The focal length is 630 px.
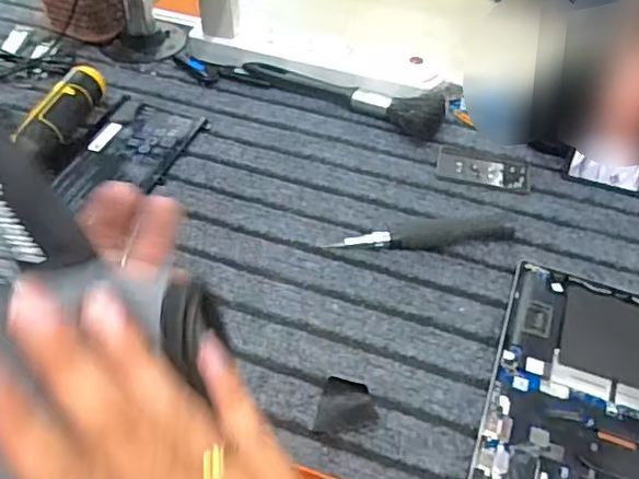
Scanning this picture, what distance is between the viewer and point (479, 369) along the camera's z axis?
0.41 meters

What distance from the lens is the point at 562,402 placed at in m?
0.38

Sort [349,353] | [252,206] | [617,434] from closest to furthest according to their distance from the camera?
[617,434] < [349,353] < [252,206]

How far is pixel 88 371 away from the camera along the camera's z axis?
7.84 inches

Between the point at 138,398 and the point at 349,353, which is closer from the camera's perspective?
the point at 138,398

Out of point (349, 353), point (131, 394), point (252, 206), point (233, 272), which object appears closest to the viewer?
point (131, 394)

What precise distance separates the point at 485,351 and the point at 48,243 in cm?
29.0

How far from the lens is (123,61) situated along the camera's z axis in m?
0.66

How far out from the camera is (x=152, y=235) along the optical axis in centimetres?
24.3

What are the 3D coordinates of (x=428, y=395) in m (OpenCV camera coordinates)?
(0.068, 0.098, 0.396)

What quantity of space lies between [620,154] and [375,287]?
9.73 inches

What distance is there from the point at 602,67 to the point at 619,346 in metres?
0.24

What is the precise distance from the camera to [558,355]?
408 mm

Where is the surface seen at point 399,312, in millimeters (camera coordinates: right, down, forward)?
(56, 51, 443)

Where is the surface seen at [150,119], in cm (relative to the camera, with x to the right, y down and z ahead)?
(-15.7, -11.1, 58.7)

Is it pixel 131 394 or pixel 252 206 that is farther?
pixel 252 206

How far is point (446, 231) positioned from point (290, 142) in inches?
6.93

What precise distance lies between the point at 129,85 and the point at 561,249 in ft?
1.42

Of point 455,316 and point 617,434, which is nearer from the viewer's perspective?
point 617,434

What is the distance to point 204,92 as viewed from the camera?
2.060 feet

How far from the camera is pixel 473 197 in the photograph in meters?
0.54

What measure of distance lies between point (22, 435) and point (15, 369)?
2.1 centimetres

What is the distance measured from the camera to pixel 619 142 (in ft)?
1.73
